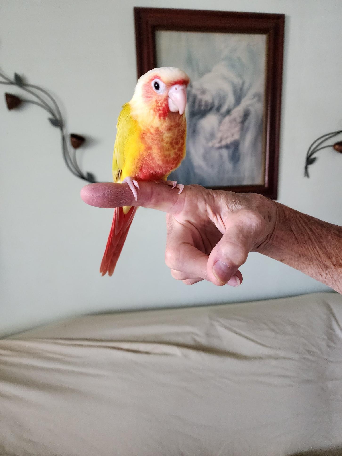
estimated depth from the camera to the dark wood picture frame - 1132 millimetres
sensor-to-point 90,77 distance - 1107 millimetres
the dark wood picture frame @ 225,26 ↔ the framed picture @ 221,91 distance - 228 millimetres
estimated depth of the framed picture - 1175 millimetres
